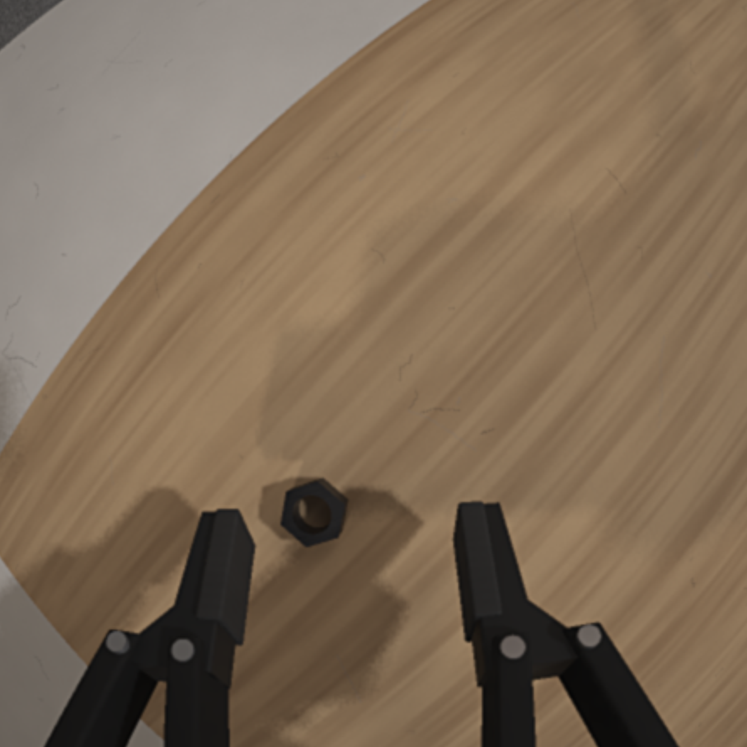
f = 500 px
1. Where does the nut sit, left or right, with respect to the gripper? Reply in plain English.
Should be left.
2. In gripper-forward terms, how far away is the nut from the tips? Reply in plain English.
About 1.0 cm.
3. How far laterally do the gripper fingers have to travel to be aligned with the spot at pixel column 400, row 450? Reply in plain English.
Something like 1.3 cm to the right.
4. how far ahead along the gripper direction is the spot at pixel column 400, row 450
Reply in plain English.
Still 2.7 cm.
